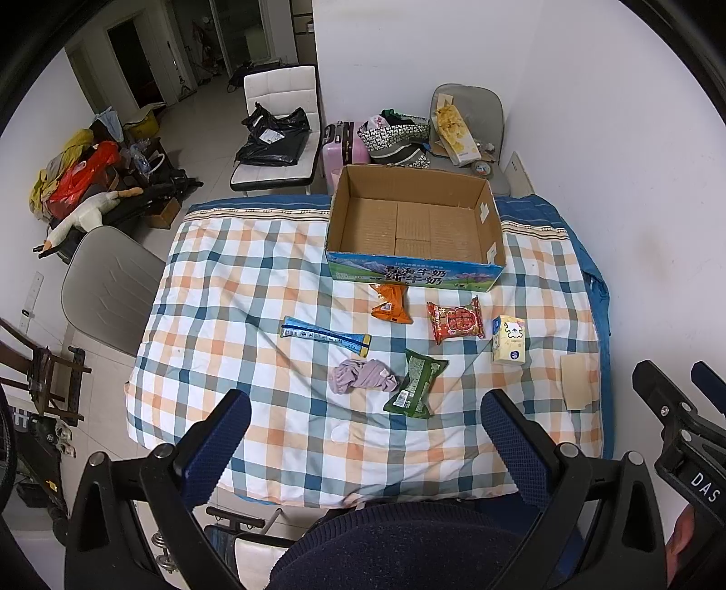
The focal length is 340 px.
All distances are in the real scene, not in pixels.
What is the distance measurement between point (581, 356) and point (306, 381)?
21.66 inches

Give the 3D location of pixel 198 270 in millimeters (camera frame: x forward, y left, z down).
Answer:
(605, 344, -75)

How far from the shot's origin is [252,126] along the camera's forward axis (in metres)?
1.04

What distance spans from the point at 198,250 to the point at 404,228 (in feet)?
1.43

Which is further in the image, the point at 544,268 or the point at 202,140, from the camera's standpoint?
the point at 202,140

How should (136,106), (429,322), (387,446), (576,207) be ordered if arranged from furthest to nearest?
(136,106)
(576,207)
(429,322)
(387,446)

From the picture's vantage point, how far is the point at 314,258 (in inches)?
24.04

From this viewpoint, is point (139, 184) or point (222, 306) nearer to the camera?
point (222, 306)

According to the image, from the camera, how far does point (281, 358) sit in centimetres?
51.7

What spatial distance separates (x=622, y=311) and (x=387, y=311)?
0.55 metres

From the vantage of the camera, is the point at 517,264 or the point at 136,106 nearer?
the point at 517,264

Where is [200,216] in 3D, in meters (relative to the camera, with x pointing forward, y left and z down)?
(0.674, 0.389, -0.212)

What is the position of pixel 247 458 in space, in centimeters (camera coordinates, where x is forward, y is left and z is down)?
(45.1, 18.6, 23.7)

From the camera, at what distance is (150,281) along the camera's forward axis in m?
0.73

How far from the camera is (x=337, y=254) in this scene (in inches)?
19.80

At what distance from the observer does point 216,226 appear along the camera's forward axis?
0.65 metres

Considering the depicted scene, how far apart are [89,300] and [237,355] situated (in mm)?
428

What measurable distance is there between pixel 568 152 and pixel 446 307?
673mm

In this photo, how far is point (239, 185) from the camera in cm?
101.8

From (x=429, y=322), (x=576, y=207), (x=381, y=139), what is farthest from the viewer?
(x=381, y=139)

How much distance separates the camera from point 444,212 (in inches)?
25.65

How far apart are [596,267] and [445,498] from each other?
640mm

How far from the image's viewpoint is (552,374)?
1.806 feet
